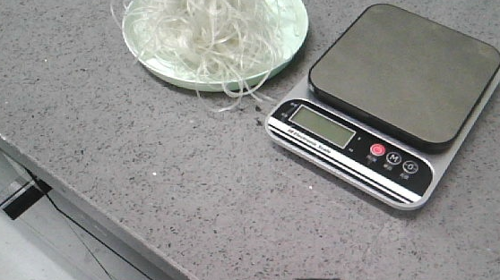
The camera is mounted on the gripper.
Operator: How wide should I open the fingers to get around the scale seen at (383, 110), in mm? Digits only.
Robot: 141
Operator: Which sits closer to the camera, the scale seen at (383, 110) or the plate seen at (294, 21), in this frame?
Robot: scale
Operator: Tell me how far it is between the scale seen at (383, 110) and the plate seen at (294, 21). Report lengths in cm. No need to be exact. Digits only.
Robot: 16
